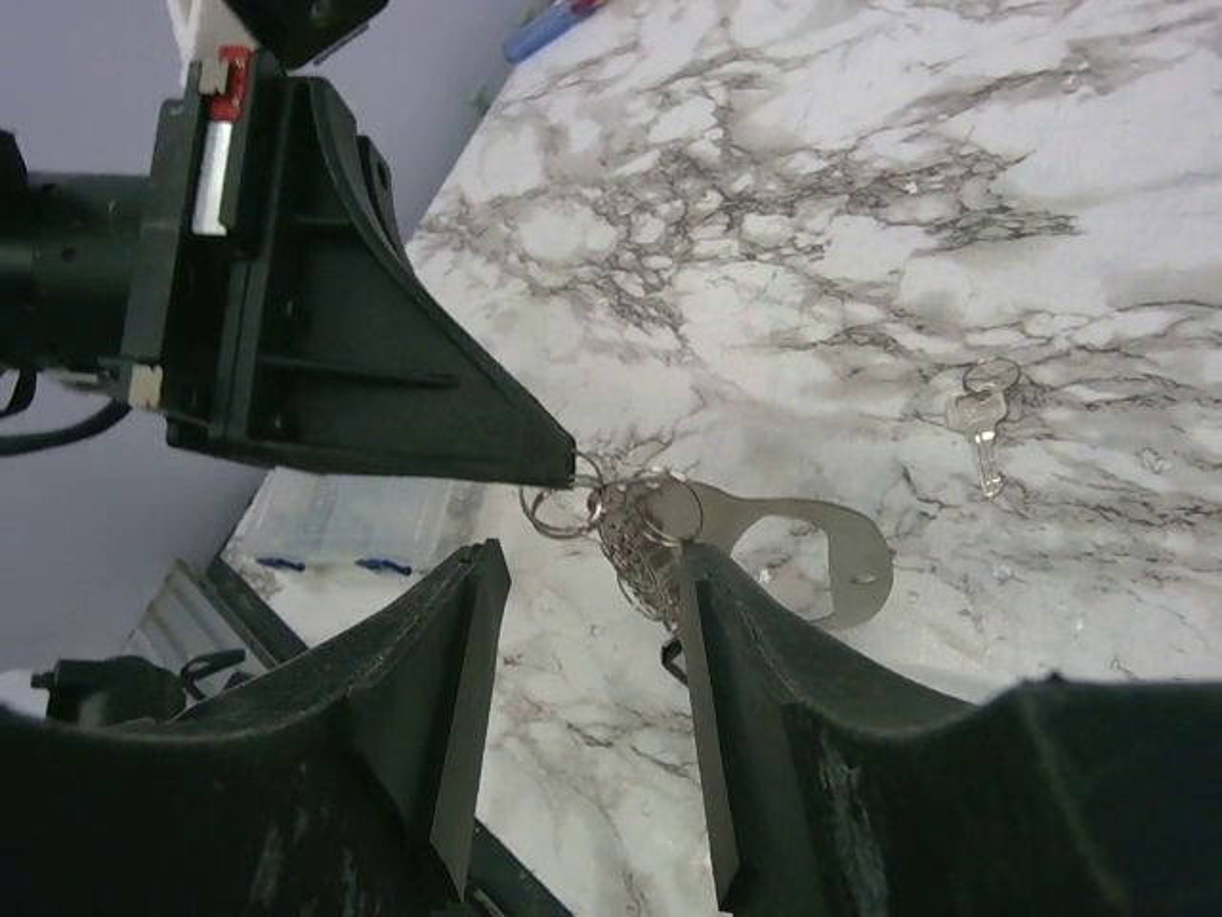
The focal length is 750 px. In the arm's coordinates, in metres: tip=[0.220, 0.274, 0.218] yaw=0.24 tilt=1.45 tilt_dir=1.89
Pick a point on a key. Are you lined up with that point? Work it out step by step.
Key: pixel (974, 411)
Going straight down, the gripper lands at: (887, 742)
Gap right in the picture: about 0.066 m
Gap up in the picture: about 0.129 m
Picture right, in the arm's axes = (cos(yaw), sin(yaw)) = (cos(0.24), sin(0.24)) = (0.971, 0.238)
Picture up, in the arm's axes = (-sin(yaw), cos(yaw)) = (-0.238, 0.971)
Move = gap right * picture right + gap up * picture up = 0.066 * (0.971, 0.238) + 0.129 * (-0.238, 0.971) = (0.033, 0.141) m
Goal = tip + move = (0.220, 0.274) + (0.033, 0.141) = (0.253, 0.415) m
Length of the move = sqrt(0.033^2 + 0.141^2) = 0.145 m
Lined up (within 0.02 m)? 0.145 >= 0.02, so no
